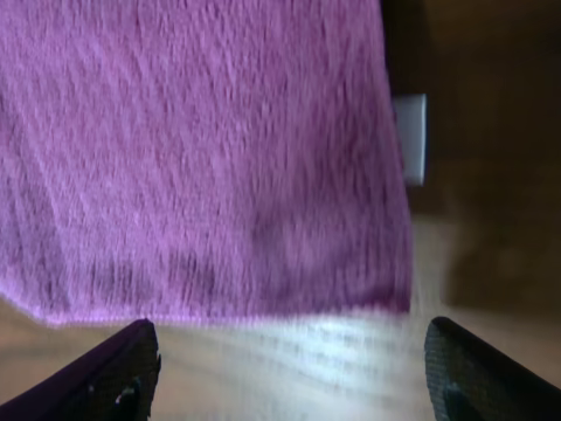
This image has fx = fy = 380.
Input: How far does the camera sit from the spot at pixel <393, 352>?
Output: 113 millimetres
Input: Let me know whether the spot at pixel <508, 22> is farther from the camera than 40 millimetres. True or false?
Output: True
Input: Need depth of the spot at pixel <314, 241> from the camera.
Output: 99 millimetres
